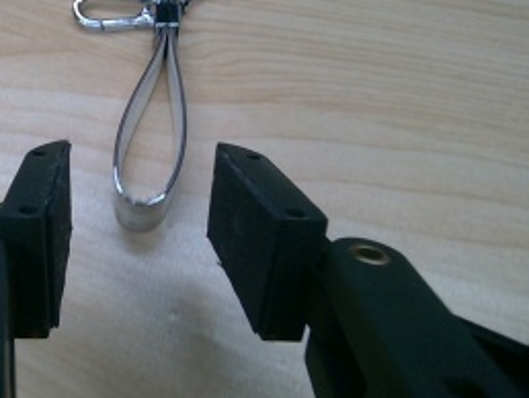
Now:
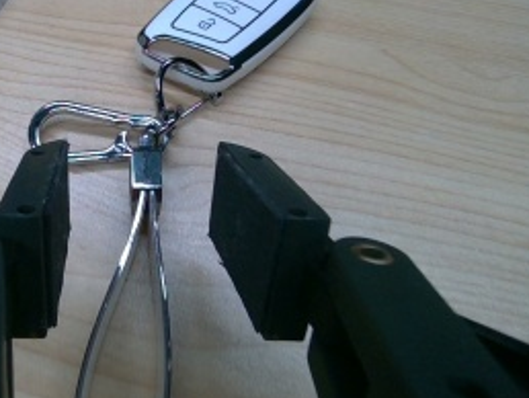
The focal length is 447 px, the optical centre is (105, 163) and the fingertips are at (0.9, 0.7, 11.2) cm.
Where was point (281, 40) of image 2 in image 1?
out of view
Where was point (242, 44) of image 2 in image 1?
out of view
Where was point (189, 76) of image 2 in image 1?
out of view
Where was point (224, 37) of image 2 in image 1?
out of view
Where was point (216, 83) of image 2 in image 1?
out of view
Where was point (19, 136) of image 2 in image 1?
[65, 14]
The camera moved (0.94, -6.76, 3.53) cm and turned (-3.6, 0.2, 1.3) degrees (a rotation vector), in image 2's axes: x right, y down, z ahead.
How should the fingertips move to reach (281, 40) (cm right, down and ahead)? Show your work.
In image 1: out of view, so can't triangulate
Estimated depth ≈ 15.7 cm
Right of the camera = (x − centre x) × depth / focal length = (281 − 105) × 15.7 / 447 = 6.2 cm
Down from the camera = (y − centre y) × depth / focal length = (40 − 163) × 15.7 / 447 = -4.3 cm
Offset = (right, down, depth) − fingertips = (6.2, -4.3, 15.7) − (0.9, 0.7, 11.2) = (5.3, -5.0, 4.5) cm
Would closing now pinch that exact spot? no
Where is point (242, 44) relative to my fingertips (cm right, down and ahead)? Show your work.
In image 1: out of view, so can't triangulate
Estimated depth ≈ 14.6 cm
Right of the camera = (x − centre x) × depth / focal length = (242 − 105) × 14.6 / 447 = 4.5 cm
Down from the camera = (y − centre y) × depth / focal length = (44 − 163) × 14.6 / 447 = -3.9 cm
Offset = (right, down, depth) − fingertips = (4.5, -3.9, 14.6) − (0.9, 0.7, 11.2) = (3.6, -4.6, 3.4) cm
Would closing now pinch that exact spot? no
